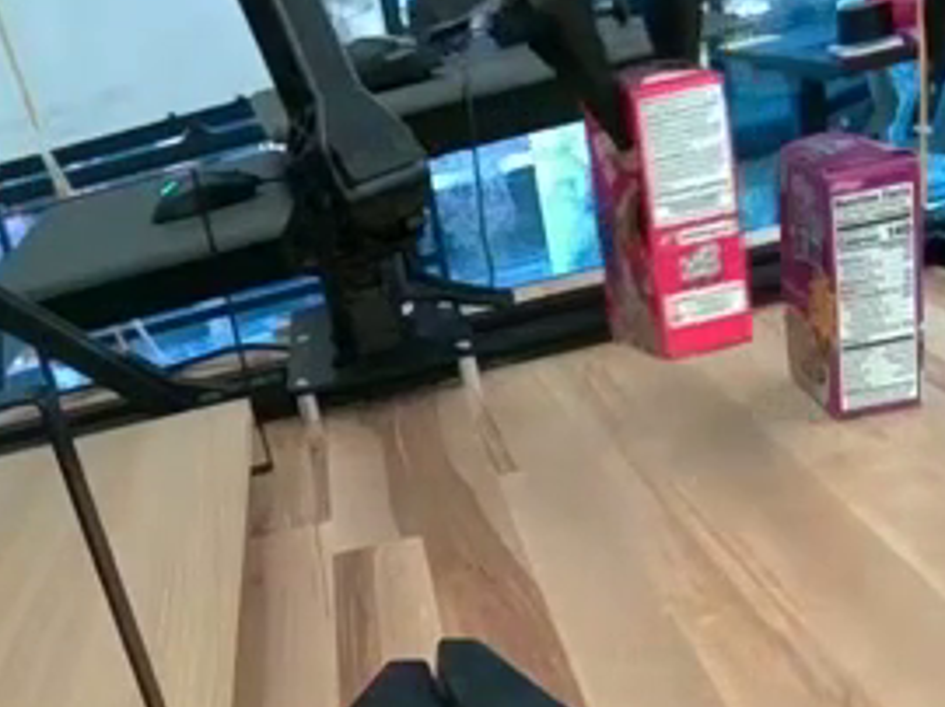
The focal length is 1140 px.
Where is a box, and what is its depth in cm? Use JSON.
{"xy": [845, 176], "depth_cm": 51.3}
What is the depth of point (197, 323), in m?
1.132
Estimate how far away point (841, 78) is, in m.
2.364
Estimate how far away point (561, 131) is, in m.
1.124
